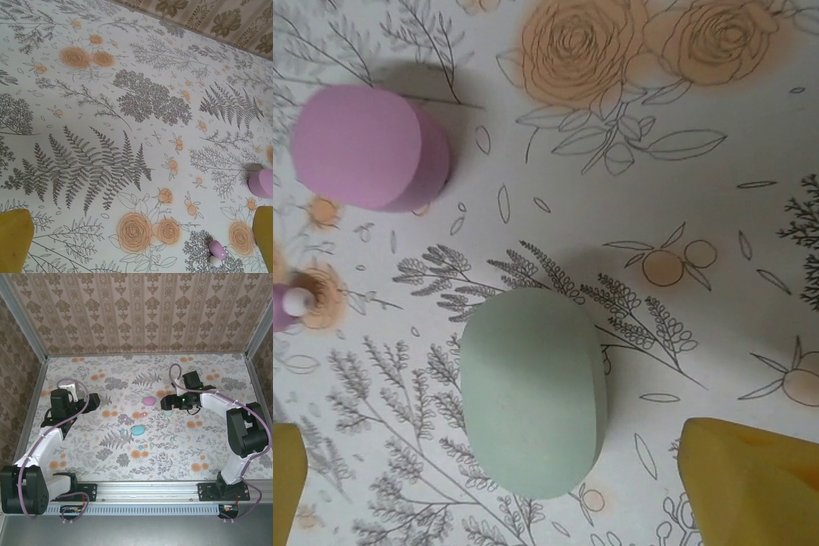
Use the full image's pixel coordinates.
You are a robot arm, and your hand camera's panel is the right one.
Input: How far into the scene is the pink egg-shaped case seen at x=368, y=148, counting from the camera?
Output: ~148 mm
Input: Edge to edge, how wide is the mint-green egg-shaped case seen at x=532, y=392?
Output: ~42 mm
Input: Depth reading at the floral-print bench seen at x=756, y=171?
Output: ~121 mm
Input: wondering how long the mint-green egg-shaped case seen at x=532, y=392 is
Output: ~60 mm
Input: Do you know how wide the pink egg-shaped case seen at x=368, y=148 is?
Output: ~39 mm
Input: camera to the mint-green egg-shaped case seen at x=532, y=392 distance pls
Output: ~121 mm
